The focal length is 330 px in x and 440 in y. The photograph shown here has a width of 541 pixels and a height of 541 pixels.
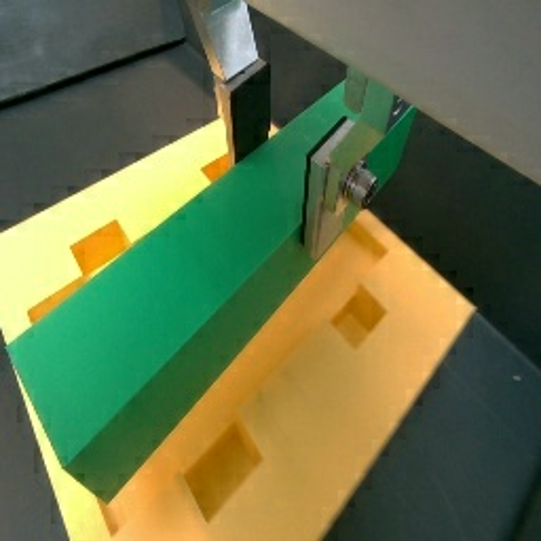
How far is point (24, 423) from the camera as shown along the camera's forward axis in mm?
210

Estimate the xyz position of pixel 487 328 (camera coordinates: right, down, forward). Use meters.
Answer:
(0.183, 0.036, 0.268)

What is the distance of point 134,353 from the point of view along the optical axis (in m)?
0.095

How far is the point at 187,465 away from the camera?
16.2cm

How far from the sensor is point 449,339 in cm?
19.7

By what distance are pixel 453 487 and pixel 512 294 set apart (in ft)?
0.397

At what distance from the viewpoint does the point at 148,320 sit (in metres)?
0.101

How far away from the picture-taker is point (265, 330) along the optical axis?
203 millimetres

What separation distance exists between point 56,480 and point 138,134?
291 millimetres

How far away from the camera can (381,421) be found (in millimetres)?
170

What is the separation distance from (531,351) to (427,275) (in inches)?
4.33

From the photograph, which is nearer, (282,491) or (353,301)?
(282,491)

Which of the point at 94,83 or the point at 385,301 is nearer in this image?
the point at 385,301

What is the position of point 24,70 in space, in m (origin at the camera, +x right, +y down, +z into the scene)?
(-0.281, -0.175, 0.382)

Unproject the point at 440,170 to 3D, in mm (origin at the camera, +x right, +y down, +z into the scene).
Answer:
(141, -60, 262)

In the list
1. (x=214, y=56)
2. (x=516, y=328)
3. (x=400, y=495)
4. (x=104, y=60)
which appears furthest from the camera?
(x=104, y=60)

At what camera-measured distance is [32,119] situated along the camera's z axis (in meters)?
0.370

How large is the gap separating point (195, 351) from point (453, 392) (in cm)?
21.5

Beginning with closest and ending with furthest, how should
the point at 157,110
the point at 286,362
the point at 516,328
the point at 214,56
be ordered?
the point at 214,56
the point at 286,362
the point at 516,328
the point at 157,110

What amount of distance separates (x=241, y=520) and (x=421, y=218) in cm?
23.7

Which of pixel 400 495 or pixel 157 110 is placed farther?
pixel 157 110

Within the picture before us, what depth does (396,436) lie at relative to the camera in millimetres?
222

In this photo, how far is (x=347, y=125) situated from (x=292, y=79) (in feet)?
0.866
